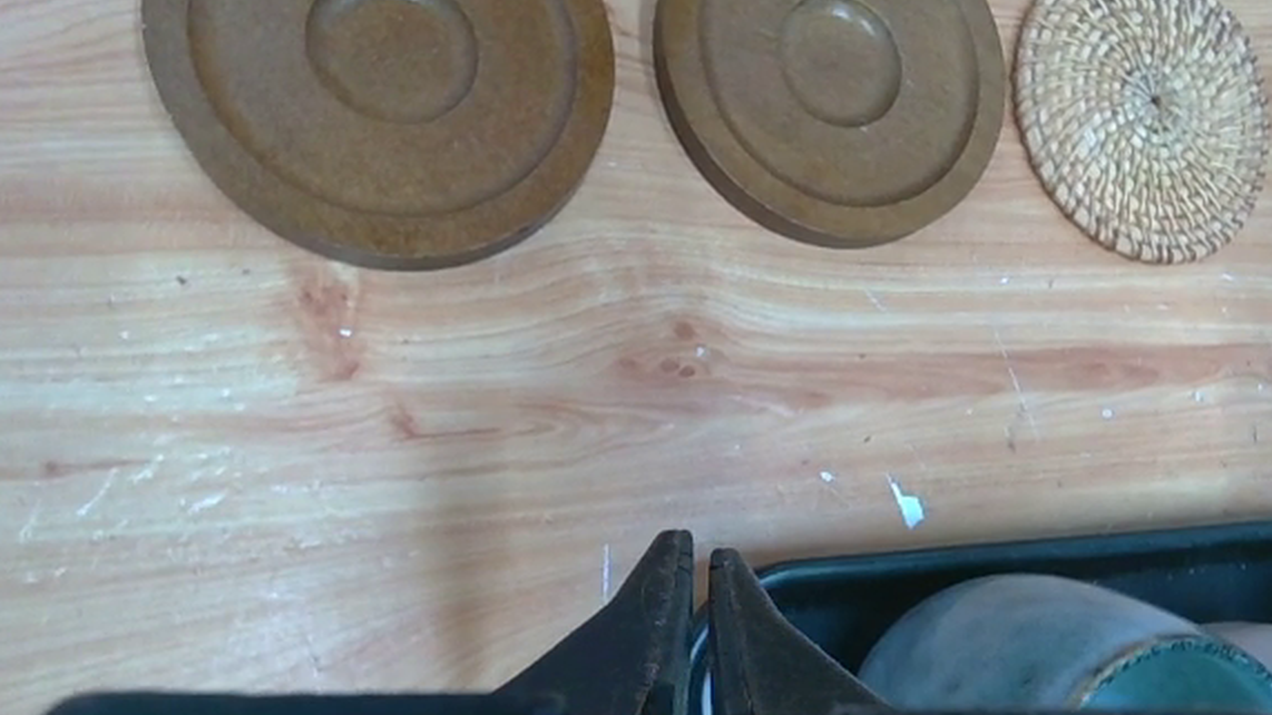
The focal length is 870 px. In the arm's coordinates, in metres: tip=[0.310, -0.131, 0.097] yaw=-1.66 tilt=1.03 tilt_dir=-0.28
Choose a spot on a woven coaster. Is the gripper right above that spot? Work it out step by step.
Woven coaster: pixel (1141, 105)
Going straight down, the gripper lands at: (605, 561)
Gap right in the image ≈ 0.175 m
Gap up in the image ≈ 0.156 m
Image right, in the arm's axes = (cos(yaw), sin(yaw)) = (cos(-1.66), sin(-1.66)) = (-0.089, -0.996)
Image up, in the arm's axes = (-sin(yaw), cos(yaw)) = (0.996, -0.089)
Move = gap right × image right + gap up × image up = 0.175 × (-0.089, -0.996) + 0.156 × (0.996, -0.089) = (0.140, -0.188) m
Target = tip + move = (0.310, -0.131) + (0.140, -0.188) = (0.450, -0.319) m
Length of the move = √(0.140² + (-0.188)²) = 0.234 m
Lined up (within 0.02 m)? 0.234 ≥ 0.02, so no
